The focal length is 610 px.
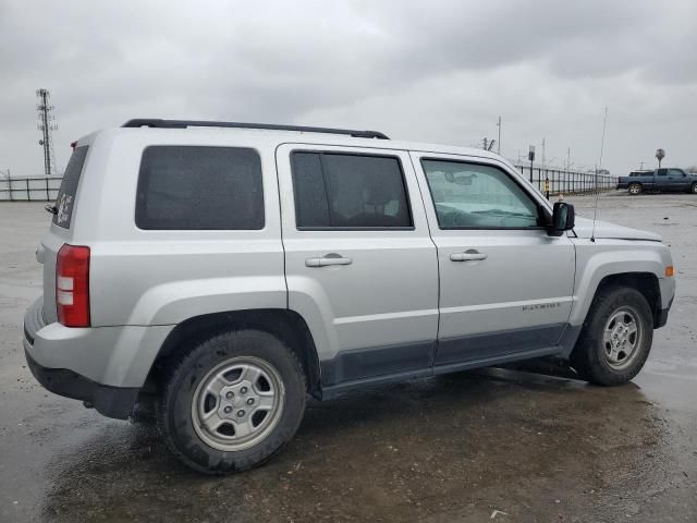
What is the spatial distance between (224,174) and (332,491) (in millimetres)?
1762

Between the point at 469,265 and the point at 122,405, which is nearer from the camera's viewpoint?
the point at 122,405

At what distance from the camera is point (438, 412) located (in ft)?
14.1

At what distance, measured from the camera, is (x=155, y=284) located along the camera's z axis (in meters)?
3.02

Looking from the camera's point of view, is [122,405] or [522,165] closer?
[122,405]

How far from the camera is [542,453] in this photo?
11.8ft

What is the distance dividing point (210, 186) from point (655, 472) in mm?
2867

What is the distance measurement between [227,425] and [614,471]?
2144 mm

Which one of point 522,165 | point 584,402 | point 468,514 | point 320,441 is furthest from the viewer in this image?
point 522,165

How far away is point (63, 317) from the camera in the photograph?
2973mm

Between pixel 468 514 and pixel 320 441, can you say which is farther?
pixel 320 441

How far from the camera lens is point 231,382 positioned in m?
3.30

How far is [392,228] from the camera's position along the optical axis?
12.3 feet

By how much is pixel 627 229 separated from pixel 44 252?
4.25 meters

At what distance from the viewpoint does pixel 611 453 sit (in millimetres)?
3598

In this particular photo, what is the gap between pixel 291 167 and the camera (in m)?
3.50

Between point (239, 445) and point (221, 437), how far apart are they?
108 mm

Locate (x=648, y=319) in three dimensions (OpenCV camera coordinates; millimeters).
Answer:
(2405, 467, 4926)

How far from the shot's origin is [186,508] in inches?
118

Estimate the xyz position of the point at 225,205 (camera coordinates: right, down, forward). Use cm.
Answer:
(-66, -30, 331)

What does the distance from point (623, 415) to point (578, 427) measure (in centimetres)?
44

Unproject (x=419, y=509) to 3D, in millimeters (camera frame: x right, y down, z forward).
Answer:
(345, 1198, 2971)

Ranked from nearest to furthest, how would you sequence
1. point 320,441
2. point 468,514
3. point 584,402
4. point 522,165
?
point 468,514 < point 320,441 < point 584,402 < point 522,165
